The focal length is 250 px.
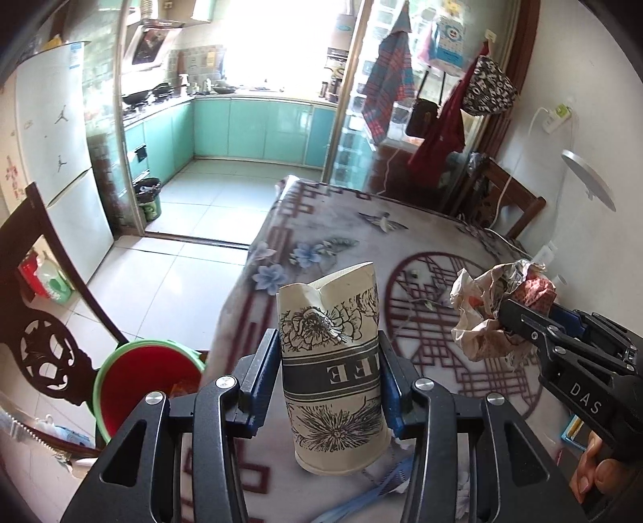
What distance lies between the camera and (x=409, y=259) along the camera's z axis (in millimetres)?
520

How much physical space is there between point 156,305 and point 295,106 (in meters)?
2.122

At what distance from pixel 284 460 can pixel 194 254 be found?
1.453 metres

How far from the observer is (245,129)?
86.84 inches

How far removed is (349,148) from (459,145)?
0.522 m

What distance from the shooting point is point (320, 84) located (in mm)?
2201

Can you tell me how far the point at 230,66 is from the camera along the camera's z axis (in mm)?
2005

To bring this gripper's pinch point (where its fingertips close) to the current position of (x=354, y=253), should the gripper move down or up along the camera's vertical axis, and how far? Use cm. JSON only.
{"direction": "up", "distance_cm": 7.1}

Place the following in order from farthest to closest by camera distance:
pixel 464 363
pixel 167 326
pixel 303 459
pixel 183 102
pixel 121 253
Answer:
pixel 183 102, pixel 121 253, pixel 167 326, pixel 464 363, pixel 303 459

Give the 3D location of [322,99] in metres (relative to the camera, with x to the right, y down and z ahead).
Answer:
(0.009, -1.766, 2.100)

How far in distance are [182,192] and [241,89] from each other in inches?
52.42

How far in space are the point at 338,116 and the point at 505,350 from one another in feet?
3.626

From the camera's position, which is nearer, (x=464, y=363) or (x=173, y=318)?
(x=464, y=363)

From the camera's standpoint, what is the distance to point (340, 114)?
3.088 ft

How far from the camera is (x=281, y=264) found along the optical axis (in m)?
0.439

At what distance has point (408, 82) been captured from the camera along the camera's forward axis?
78.6cm

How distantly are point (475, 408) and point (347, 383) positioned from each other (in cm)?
4.9

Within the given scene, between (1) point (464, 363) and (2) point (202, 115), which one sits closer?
(1) point (464, 363)

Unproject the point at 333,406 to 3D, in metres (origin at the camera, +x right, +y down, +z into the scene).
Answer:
(0.004, 0.052, 0.086)

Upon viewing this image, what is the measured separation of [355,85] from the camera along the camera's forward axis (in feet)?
2.762

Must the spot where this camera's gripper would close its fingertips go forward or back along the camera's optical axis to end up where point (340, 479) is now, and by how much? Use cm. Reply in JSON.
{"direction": "forward", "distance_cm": 8.5}

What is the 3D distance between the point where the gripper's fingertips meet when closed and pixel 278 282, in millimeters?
289

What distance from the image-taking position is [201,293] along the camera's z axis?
1.240m

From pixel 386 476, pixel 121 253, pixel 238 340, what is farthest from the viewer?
pixel 121 253

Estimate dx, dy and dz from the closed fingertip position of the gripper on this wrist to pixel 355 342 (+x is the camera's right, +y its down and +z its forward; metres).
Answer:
(0.013, -0.007, -0.038)

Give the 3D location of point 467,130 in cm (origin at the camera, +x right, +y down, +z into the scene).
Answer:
(74.5, -72.1, 95.6)

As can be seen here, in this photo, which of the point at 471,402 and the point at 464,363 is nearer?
the point at 471,402
